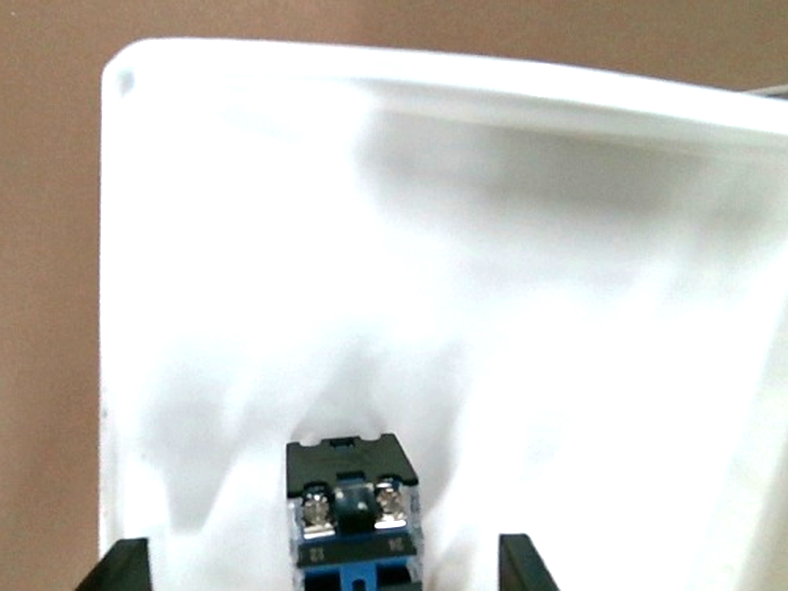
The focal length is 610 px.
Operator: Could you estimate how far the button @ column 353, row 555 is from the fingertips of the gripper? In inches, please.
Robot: Estimated at 1.1 in.
